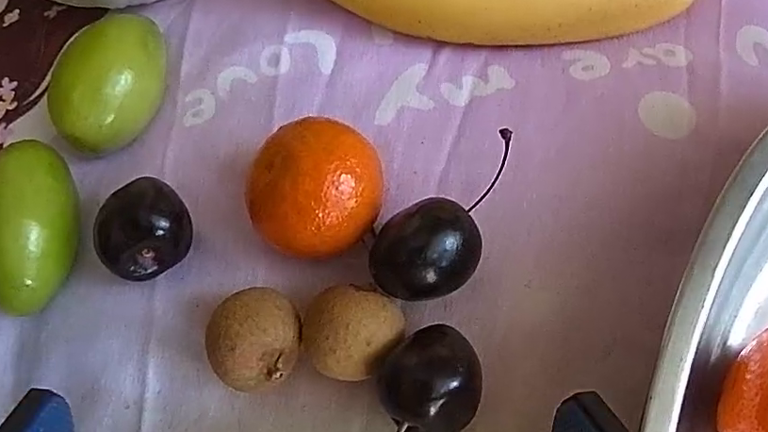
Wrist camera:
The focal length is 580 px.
Operator: When the dark cherry at pixel (x=142, y=228) is dragged toward the photo's centre, which side of it leads, right or left?
(1) right
(2) left
Robot: (1)
Operator: Is a leftward move in the image the correct choice for getting from the dark cherry at pixel (x=142, y=228) to the tangerine at pixel (x=315, y=182)?
(1) yes
(2) no
Robot: (2)
